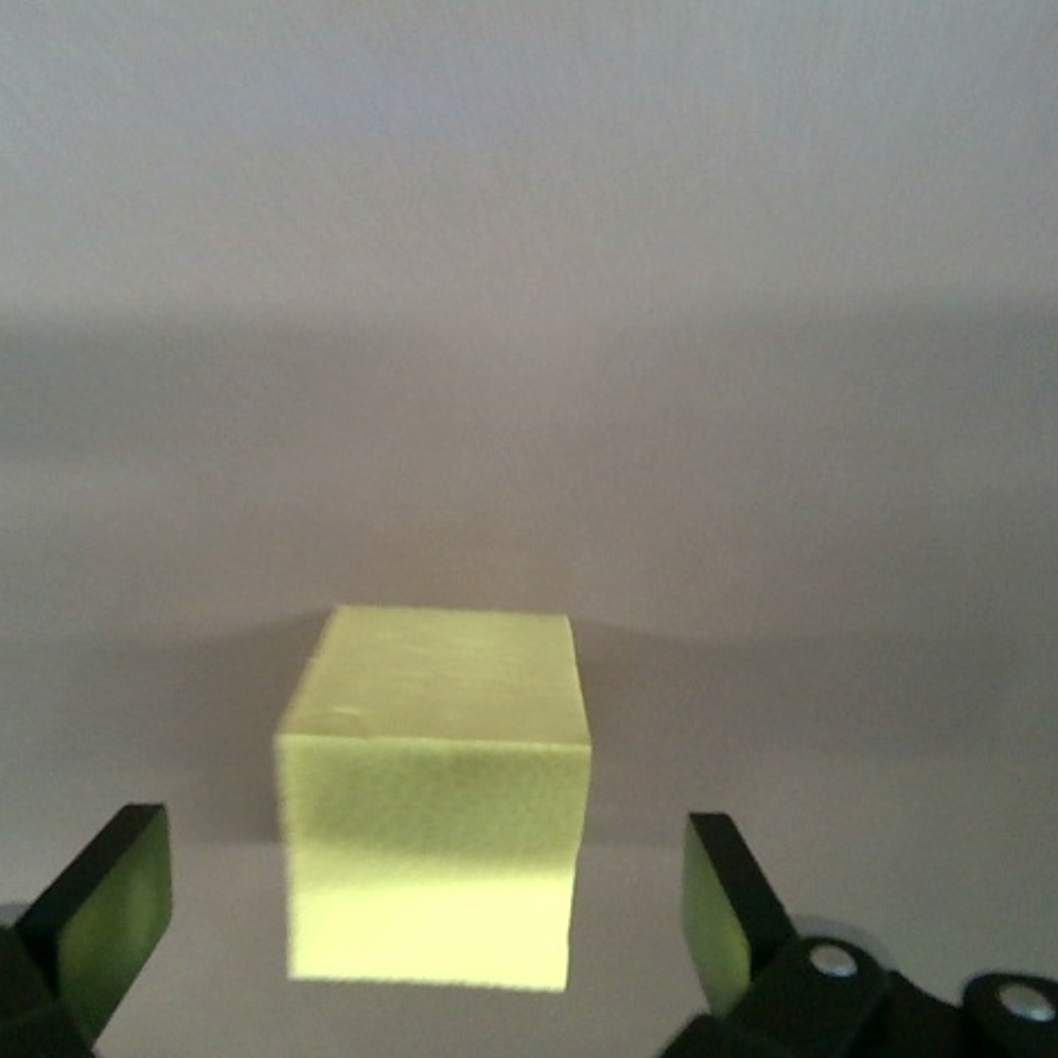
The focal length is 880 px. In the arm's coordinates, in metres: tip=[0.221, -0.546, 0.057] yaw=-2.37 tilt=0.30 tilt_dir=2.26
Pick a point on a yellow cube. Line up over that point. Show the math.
Yellow cube: pixel (429, 820)
Where the gripper would land: (430, 833)
Gap right in the picture ~ 0.000 m
Gap up in the picture ~ 0.004 m
Picture right, in the arm's axes = (cos(yaw), sin(yaw)) = (cos(-2.37), sin(-2.37)) = (-0.717, -0.697)
Picture up, in the arm's axes = (-sin(yaw), cos(yaw)) = (0.697, -0.717)
Move = gap right * picture right + gap up * picture up = 0.000 * (-0.717, -0.697) + 0.004 * (0.697, -0.717) = (0.003, -0.003) m
New position = tip + move = (0.221, -0.546) + (0.003, -0.003) = (0.224, -0.549) m
Distance to move = sqrt(0.003**2 + (-0.003)**2) = 0.004 m
Lined up before the move (within 0.02 m)? 0.004 < 0.02, so yes
